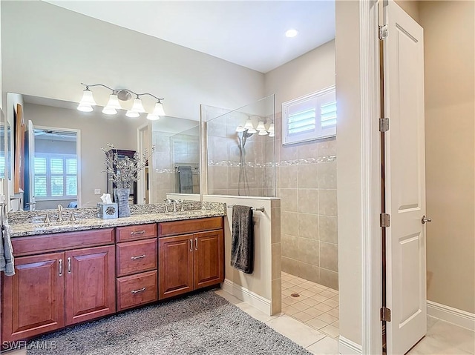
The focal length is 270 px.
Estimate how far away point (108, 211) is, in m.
2.607
